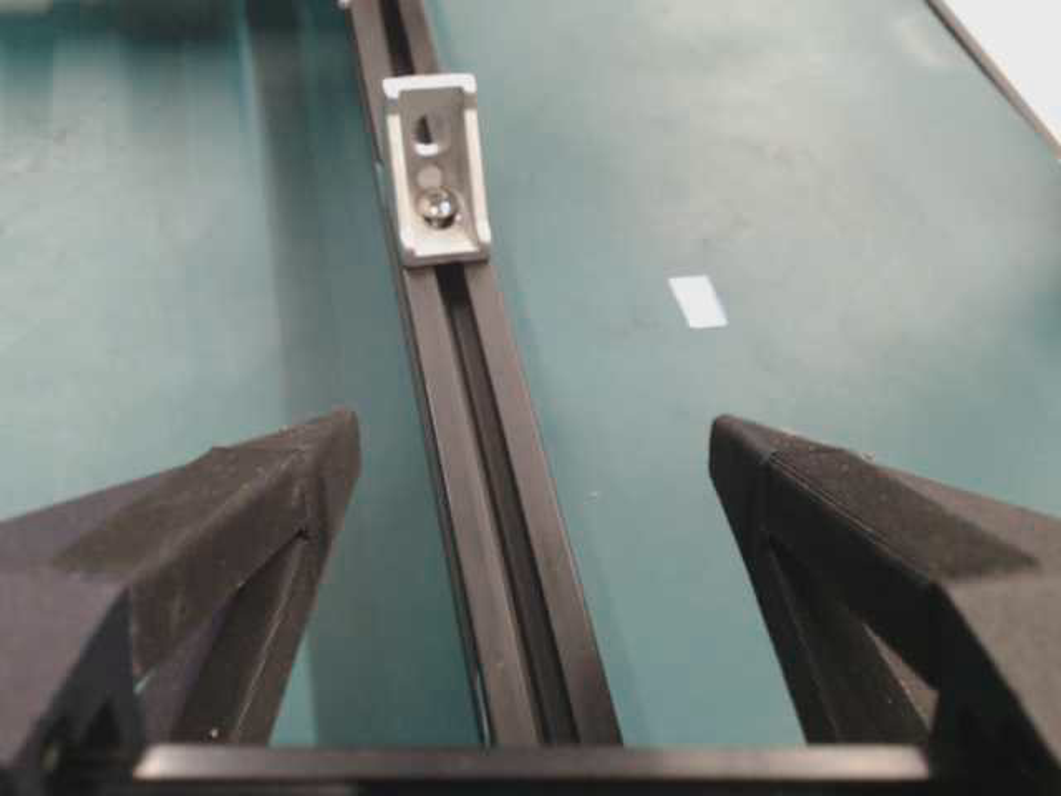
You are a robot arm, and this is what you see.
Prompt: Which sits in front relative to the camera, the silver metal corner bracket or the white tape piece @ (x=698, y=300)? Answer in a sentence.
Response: For the silver metal corner bracket versus the white tape piece @ (x=698, y=300), closer to the camera is the silver metal corner bracket.

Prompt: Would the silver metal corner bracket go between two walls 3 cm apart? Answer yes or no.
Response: yes

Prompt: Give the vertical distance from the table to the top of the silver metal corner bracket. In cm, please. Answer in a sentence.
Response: Measured up from the table, the highest point of the silver metal corner bracket is at 6.4 cm.

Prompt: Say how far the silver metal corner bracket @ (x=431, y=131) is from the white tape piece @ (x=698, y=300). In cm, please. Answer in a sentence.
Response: The distance from the silver metal corner bracket @ (x=431, y=131) to the white tape piece @ (x=698, y=300) is 8.7 cm.

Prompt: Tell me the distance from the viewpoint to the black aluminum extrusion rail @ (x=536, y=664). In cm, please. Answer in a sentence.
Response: The camera is separated from the black aluminum extrusion rail @ (x=536, y=664) by 16.2 cm.

